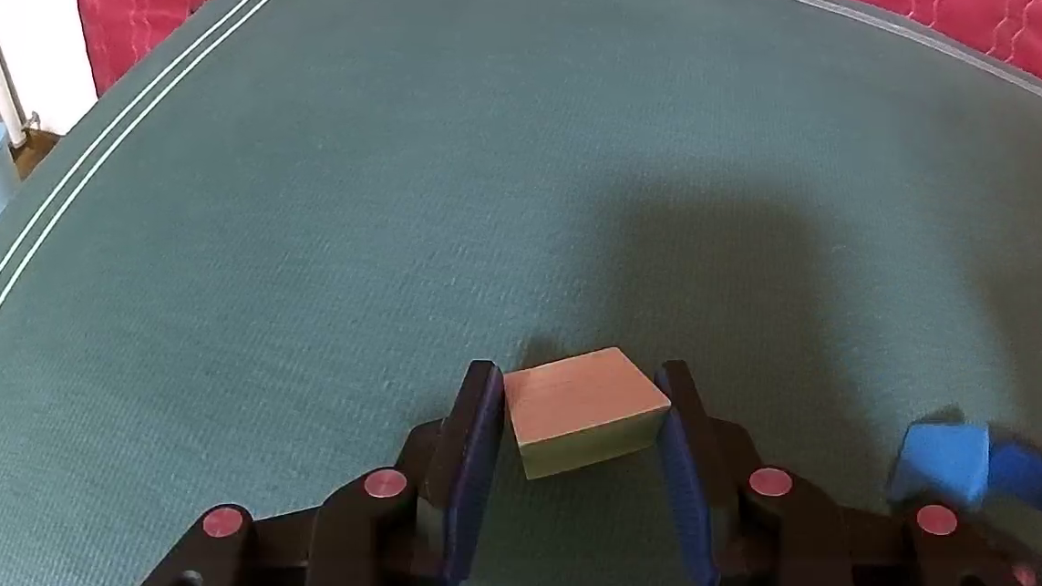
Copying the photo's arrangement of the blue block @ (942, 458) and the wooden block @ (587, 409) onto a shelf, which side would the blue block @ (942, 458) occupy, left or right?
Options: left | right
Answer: right
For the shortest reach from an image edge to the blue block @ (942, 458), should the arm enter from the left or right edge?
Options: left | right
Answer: right
